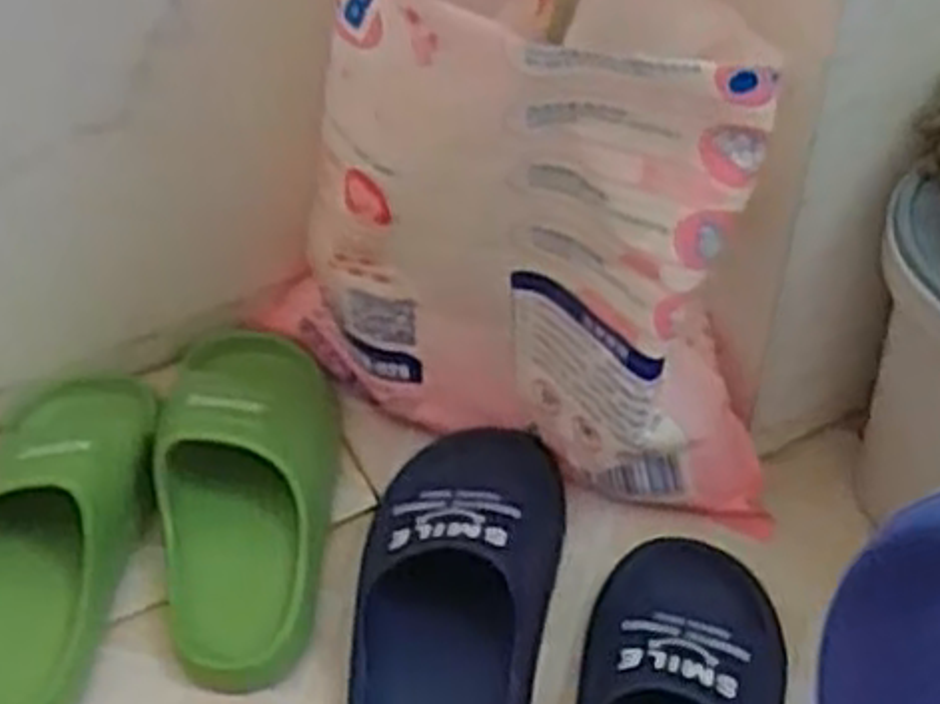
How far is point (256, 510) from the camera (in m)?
0.800
